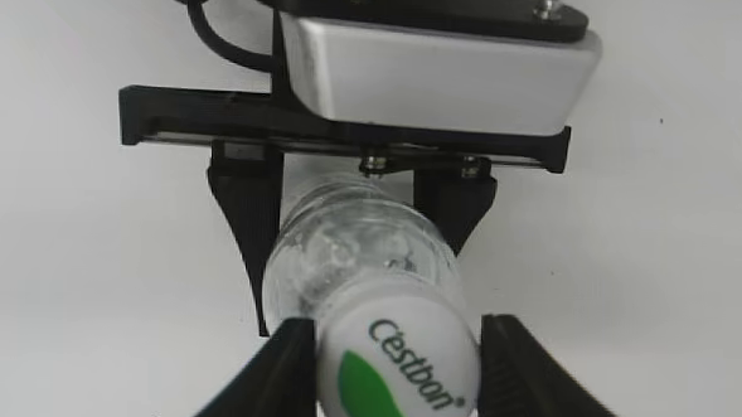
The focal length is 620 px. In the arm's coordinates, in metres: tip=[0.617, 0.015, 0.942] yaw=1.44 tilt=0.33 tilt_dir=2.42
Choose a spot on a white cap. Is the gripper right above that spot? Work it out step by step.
White cap: pixel (398, 369)
Where the gripper would land: (400, 366)
Gap right in the picture ≈ 0.000 m
Gap up in the picture ≈ 0.000 m
Picture right, in the arm's axes = (cos(yaw), sin(yaw)) = (cos(1.44), sin(1.44)) = (0.130, 0.991)
Picture up, in the arm's axes = (-sin(yaw), cos(yaw)) = (-0.991, 0.130)
Move = gap right × picture right + gap up × picture up = 0.000 × (0.130, 0.991) + 0.000 × (-0.991, 0.130) = (0.000, 0.000) m
New position = tip + move = (0.617, 0.015) + (0.000, 0.000) = (0.617, 0.015) m
Length of the move = √(0.000² + 0.000²) = 0.000 m
Lined up (within 0.02 m)? 0.000 < 0.02, so yes
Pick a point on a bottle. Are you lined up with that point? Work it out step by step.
Bottle: pixel (423, 388)
Where the gripper would land: (400, 366)
Gap right in the picture ≈ 0.005 m
Gap up in the picture ≈ -0.004 m
Picture right, in the arm's axes = (cos(yaw), sin(yaw)) = (cos(1.44), sin(1.44)) = (0.130, 0.991)
Picture up, in the arm's axes = (-sin(yaw), cos(yaw)) = (-0.991, 0.130)
Move = gap right × picture right + gap up × picture up = 0.005 × (0.130, 0.991) + (-0.004) × (-0.991, 0.130) = (0.005, 0.004) m
New position = tip + move = (0.617, 0.015) + (0.005, 0.004) = (0.622, 0.019) m
Length of the move = √(0.005² + 0.004²) = 0.006 m
Lined up (within 0.02 m)? 0.006 < 0.02, so yes
